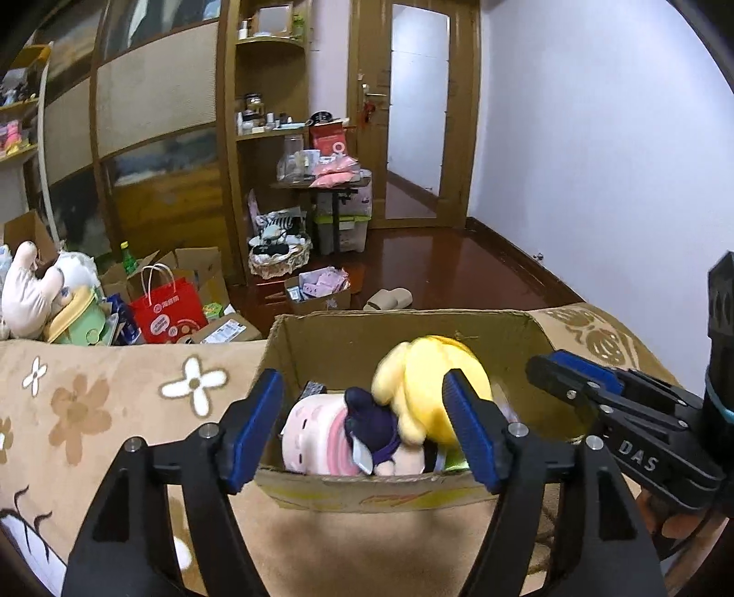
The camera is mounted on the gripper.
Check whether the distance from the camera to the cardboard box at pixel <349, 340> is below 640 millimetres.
yes
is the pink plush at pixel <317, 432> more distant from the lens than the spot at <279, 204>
no
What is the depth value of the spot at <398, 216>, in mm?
1970 millimetres
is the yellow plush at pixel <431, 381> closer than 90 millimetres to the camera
no
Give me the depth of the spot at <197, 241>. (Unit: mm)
1144 millimetres
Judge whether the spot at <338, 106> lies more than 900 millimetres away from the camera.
yes
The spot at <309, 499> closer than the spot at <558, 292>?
yes
